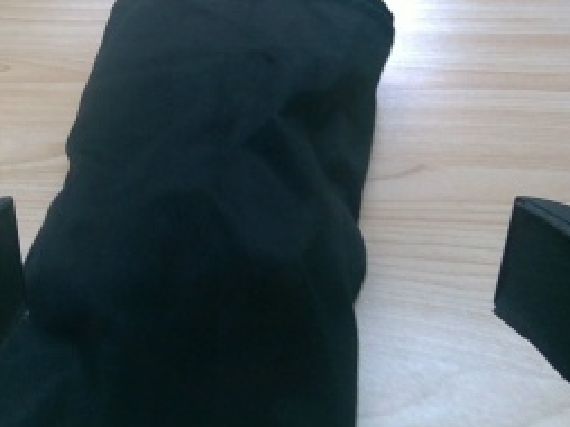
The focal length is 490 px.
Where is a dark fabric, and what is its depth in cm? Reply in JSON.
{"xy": [180, 347], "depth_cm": 15.8}
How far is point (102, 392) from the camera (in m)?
0.155
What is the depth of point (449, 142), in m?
0.245
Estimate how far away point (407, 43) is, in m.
0.291
